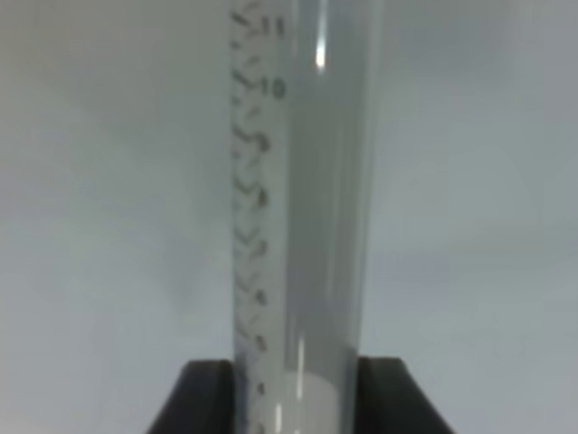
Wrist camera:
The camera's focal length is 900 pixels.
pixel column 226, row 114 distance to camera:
6.3 inches
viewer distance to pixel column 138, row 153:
6.3 inches
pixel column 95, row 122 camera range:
6.2 inches
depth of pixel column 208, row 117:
6.3 inches
